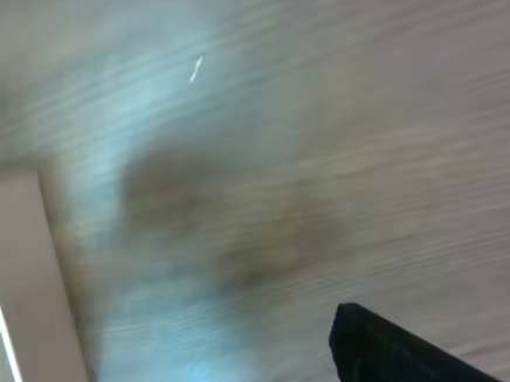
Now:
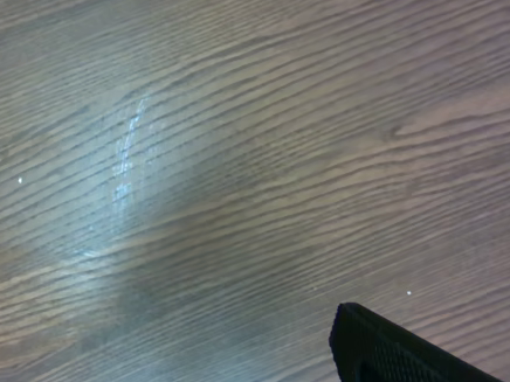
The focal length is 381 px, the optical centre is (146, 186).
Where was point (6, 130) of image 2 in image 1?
[182, 8]
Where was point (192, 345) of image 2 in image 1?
[371, 297]
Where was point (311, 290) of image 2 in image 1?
out of view
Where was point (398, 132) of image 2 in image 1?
out of view
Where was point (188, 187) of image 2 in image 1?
[403, 108]
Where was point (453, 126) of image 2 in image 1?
out of view
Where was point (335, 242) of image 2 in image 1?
out of view
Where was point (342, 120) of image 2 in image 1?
out of view
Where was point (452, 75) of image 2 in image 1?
out of view
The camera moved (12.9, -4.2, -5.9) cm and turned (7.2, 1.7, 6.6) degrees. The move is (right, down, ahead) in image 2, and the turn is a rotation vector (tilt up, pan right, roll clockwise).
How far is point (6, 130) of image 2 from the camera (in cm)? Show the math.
In image 1: (182, 8)
Lens distortion: small
Corrected for the turn = (182, 8) rotated by (-7.2, -1.7, -6.6) degrees = (152, 61)
Shift in x = 152 - 6 = 146 px
Pixels from centre = 152 - 146 = 6 px
Depth = (focal length * move right - pixels from centre * move ahead) / shift = (381 * 12.9 - 6 * (-5.9)) / 146 = (4914.9 - (-35.4)) / 146 = 4950.3 / 146 = 33.9 cm
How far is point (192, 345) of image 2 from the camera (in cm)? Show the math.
In image 1: (371, 297)
Lens distortion: small
Corrected for the turn = (371, 297) rotated by (-7.2, -1.7, -6.6) degrees = (379, 321)
Shift in x = 379 - 192 = 187 px
Pixels from centre = 379 - 146 = 233 px
Depth = (focal length * move right - pixels from centre * move ahead) / shift = (381 * 12.9 - 233 * (-5.9)) / 187 = (4914.9 - (-1374.7)) / 187 = 6289.6 / 187 = 33.6 cm
